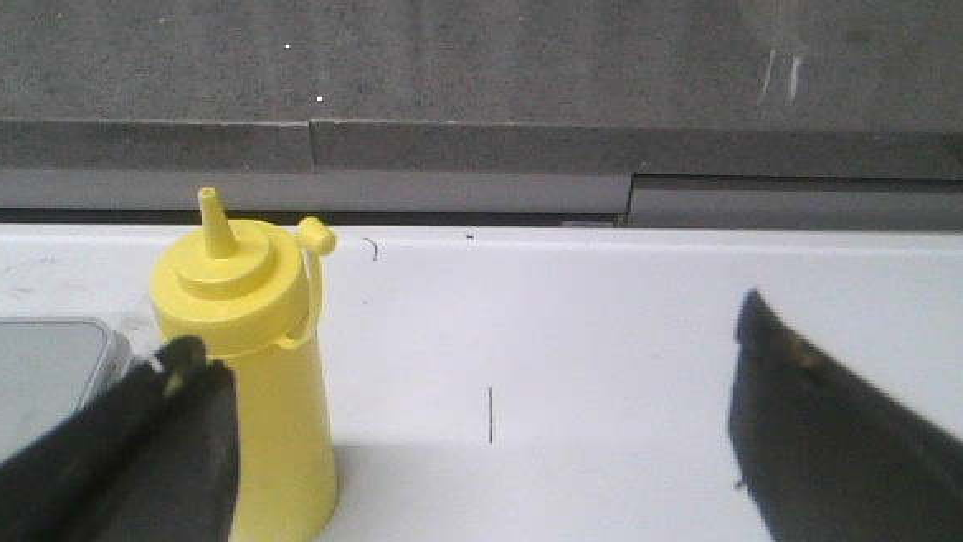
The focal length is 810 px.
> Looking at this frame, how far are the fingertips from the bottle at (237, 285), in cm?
approx 21.0 cm
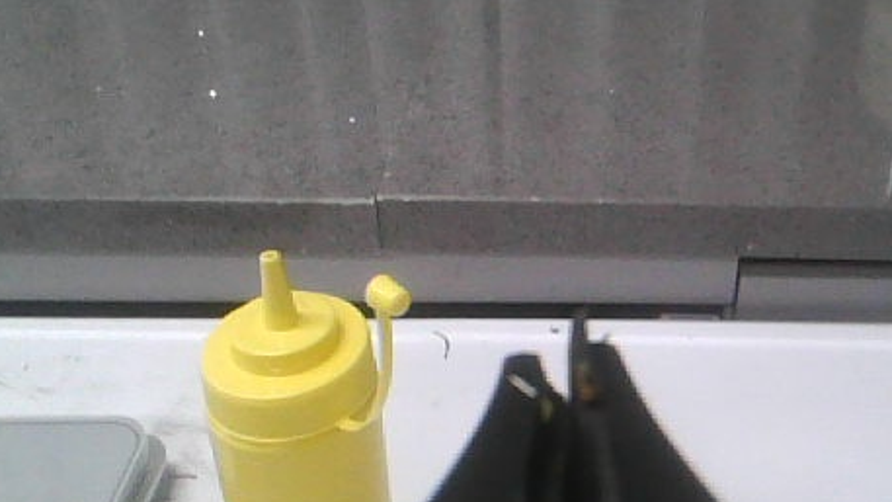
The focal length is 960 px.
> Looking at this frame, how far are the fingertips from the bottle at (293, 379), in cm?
approx 24.2 cm
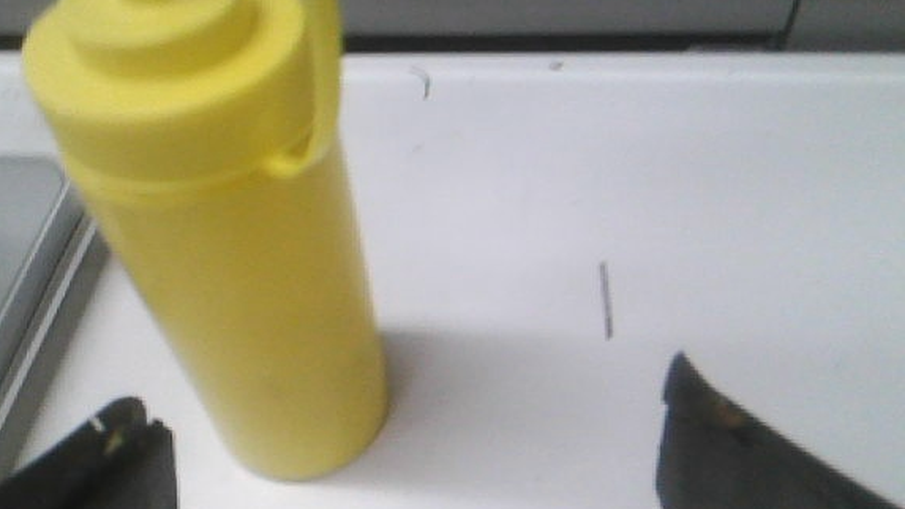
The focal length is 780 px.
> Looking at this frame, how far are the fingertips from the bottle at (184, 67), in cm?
approx 8.2 cm
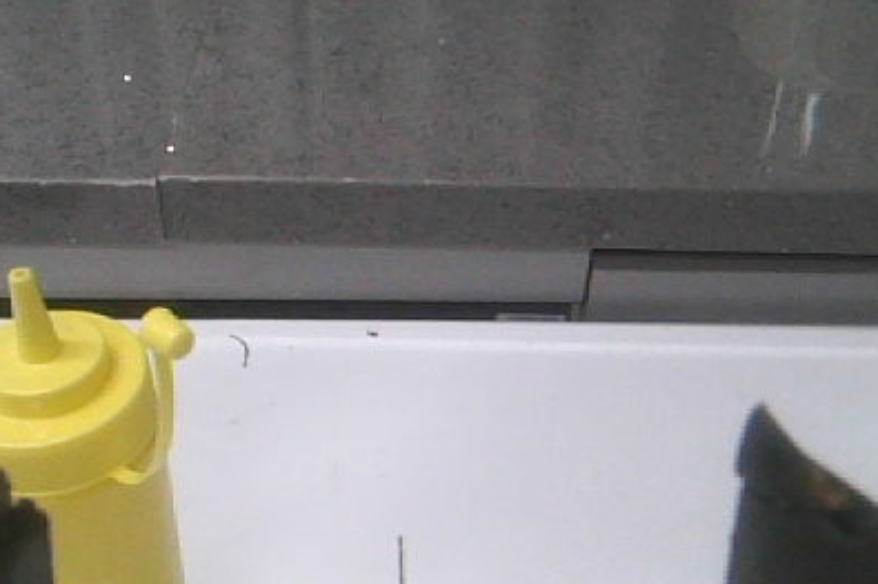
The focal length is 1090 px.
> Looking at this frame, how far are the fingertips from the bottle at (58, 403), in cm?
approx 21.0 cm
